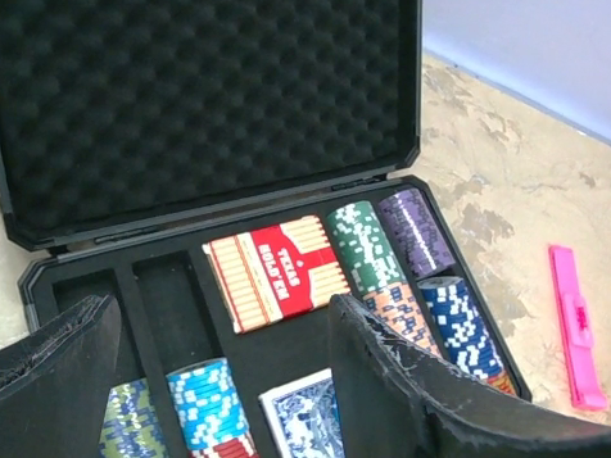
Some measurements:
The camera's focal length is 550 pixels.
Looking at this photo, what's the depth of the open case seen at (199, 68)? A rough figure will do. Tell me briefly. It may not be in the frame, in which case answer "n/a". Approximately 38 cm.
Estimate how far point (399, 136) lies from point (171, 350) in the physical scene. A rough figure will do. Answer in a sentence. My estimate is 26 cm.
What's the depth of point (252, 216) in this frame? A rough figure will do. Answer in a sentence. Point (252, 216) sits about 40 cm away.
I'd like the distance from the camera to the poker chips seen at (456, 331). A rough figure will do. Answer in a sentence. It may not be in the frame, in which case answer "n/a". I'd estimate 43 cm.
